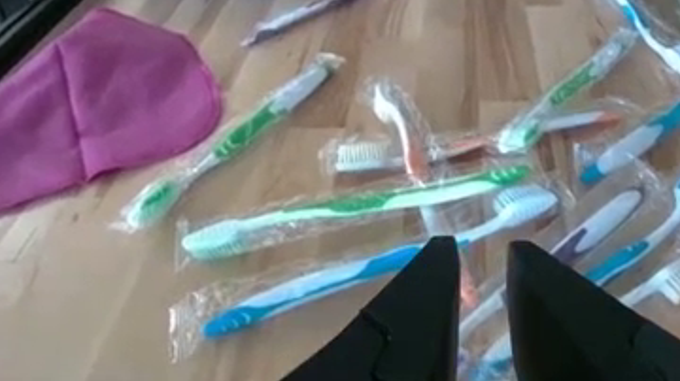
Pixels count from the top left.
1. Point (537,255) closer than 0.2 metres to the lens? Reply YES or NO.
YES
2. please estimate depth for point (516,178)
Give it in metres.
0.327
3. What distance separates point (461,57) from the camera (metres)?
0.458
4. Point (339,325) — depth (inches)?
11.5
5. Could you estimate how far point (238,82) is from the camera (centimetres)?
46.6
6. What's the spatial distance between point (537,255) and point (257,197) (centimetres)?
28.4
